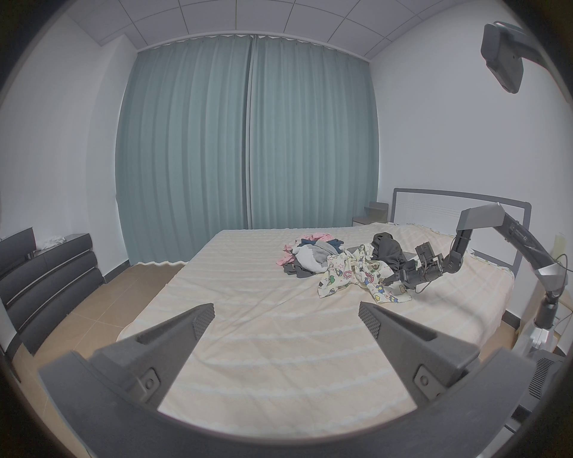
the spot at pixel (244, 276) distance from viewpoint = 0.66 m
the spot at pixel (260, 113) depth value = 1.41 m
estimated depth of the spot at pixel (221, 99) = 1.27 m
line length the spot at pixel (268, 158) to the spot at pixel (221, 99) = 0.85 m
measured depth of the spot at pixel (254, 165) = 1.52 m
the spot at pixel (309, 111) camera depth = 1.50 m
measured depth of the spot at pixel (268, 158) = 1.54 m
